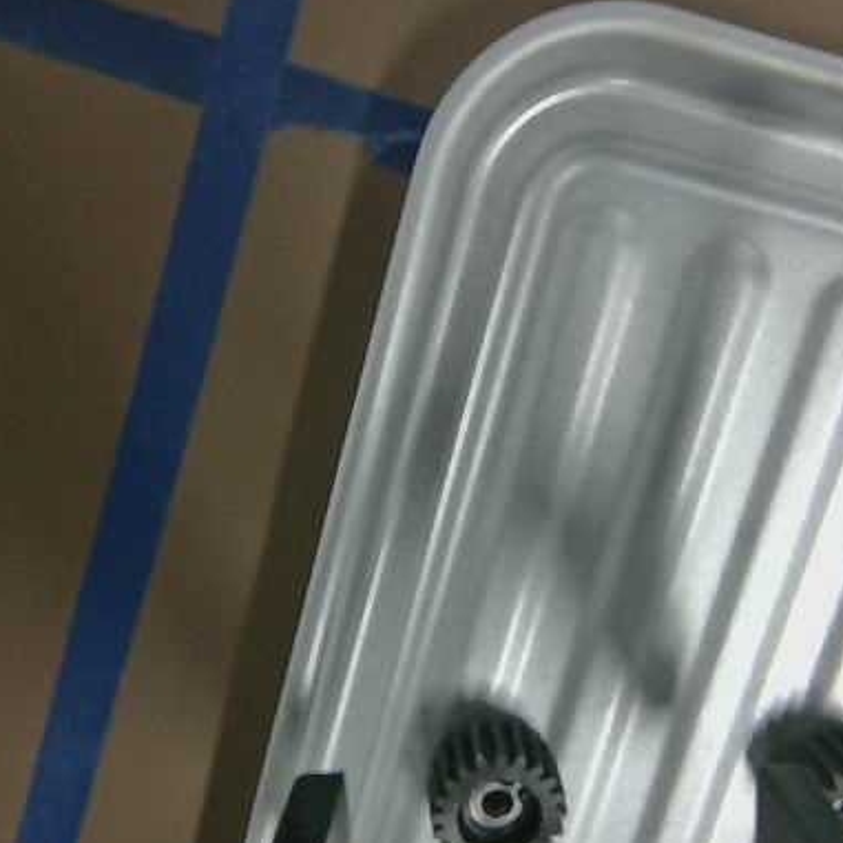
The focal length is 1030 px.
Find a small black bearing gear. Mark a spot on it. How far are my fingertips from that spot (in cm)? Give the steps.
Where the fingertips would meet: pixel (549, 819), depth ≈ 16.0 cm
Small black bearing gear: pixel (496, 786), depth ≈ 16.3 cm
Forward = object depth − fingertip depth = 16.3 − 16.0 = 0.3 cm
Right of the fingertips ≈ -0.8 cm
Down from the fingertips ≈ -0.4 cm
Straight-line distance = √(forward² + right² + down²) = √(0.3² + (-0.8)² + (-0.4)²) = 0.9 cm
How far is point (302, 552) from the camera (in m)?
0.164
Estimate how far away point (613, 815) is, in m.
0.174
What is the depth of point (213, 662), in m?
0.167
